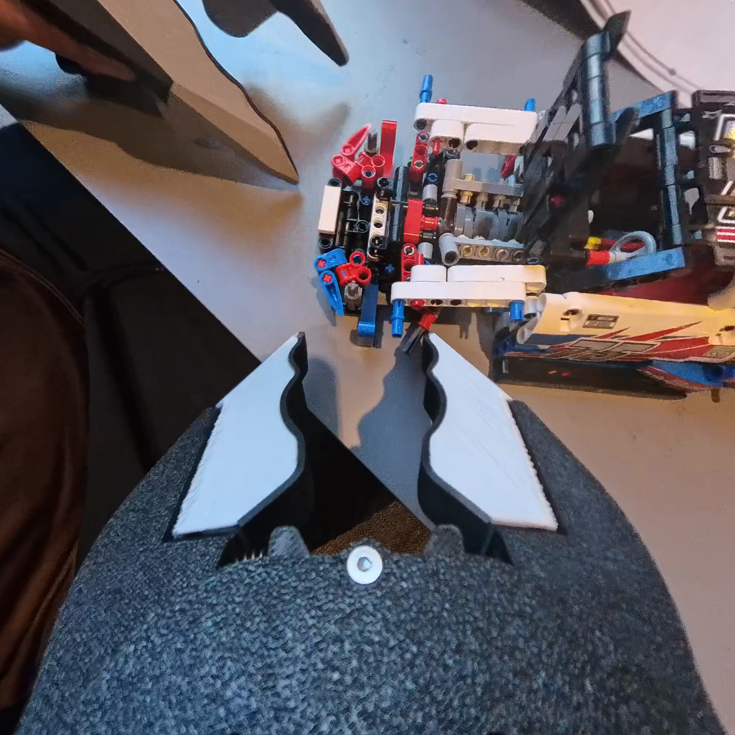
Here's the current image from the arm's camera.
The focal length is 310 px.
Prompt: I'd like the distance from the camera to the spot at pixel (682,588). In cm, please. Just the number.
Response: 14.8

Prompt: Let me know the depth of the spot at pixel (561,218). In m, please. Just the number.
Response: 0.112

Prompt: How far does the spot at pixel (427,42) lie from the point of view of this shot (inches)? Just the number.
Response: 8.0

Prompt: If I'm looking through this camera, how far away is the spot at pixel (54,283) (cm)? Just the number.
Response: 24.3

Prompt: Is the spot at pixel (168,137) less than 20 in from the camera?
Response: Yes.

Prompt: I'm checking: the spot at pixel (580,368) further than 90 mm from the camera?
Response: Yes.

